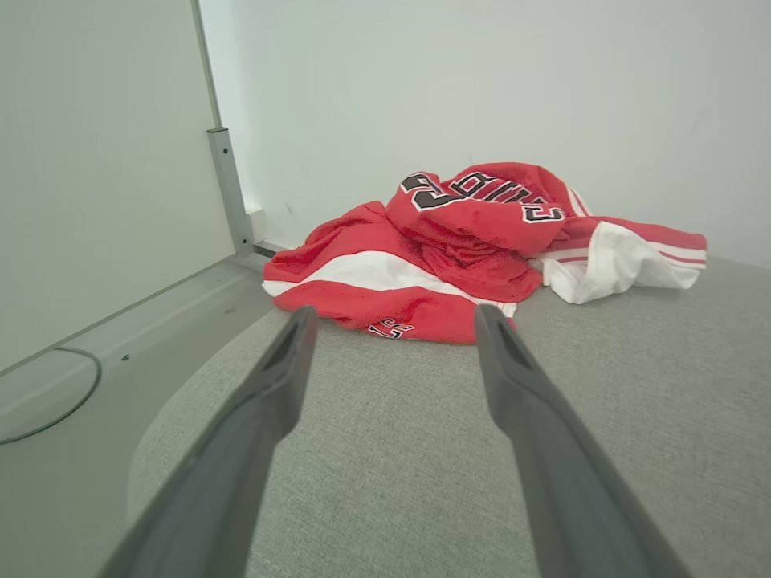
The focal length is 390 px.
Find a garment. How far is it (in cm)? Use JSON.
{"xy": [481, 235], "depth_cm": 32.3}
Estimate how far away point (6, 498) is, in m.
0.55
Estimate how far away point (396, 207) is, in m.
0.37
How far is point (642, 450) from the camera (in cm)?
22.8
